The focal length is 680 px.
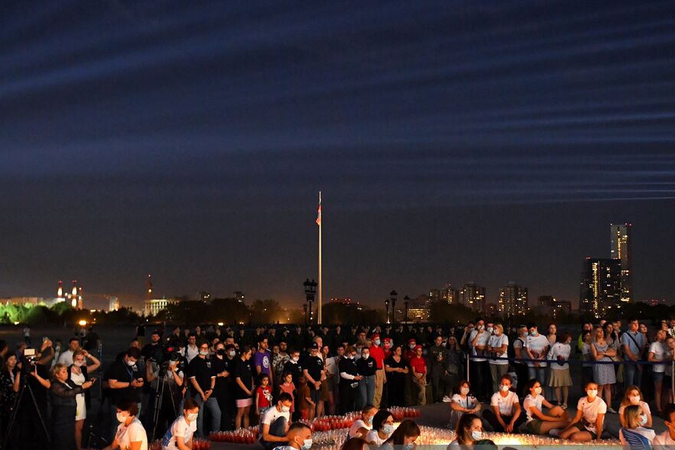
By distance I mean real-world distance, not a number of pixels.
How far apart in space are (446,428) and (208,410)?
16.5 feet

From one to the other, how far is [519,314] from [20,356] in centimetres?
5426

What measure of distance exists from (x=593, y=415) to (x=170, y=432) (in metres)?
7.61

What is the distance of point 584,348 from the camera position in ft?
52.6

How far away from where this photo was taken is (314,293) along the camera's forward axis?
3276 cm

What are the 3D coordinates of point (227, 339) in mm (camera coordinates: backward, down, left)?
(-15592, 2647, 2511)

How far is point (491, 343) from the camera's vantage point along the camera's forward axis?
17.1m

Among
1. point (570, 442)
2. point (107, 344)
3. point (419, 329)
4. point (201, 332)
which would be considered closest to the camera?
point (570, 442)

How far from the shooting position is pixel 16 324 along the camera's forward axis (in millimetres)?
70485

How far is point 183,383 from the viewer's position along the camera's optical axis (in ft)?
46.1

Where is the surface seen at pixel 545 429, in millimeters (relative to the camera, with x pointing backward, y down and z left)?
(-12902, 3969, -4030)

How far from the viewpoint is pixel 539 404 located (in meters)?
13.4

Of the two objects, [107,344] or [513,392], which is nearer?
[513,392]

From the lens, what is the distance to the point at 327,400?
16438mm

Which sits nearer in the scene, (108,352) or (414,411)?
(414,411)

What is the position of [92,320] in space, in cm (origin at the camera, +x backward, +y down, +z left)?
(-7380, 1031, 2623)

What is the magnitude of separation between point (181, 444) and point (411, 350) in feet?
27.1

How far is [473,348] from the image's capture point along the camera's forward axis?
17838mm

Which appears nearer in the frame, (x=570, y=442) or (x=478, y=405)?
(x=570, y=442)

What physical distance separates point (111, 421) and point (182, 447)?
4.96 meters

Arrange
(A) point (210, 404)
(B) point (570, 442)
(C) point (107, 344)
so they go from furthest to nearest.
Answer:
(C) point (107, 344) > (A) point (210, 404) > (B) point (570, 442)

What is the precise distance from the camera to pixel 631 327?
52.8 feet

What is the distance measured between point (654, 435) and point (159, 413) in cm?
982
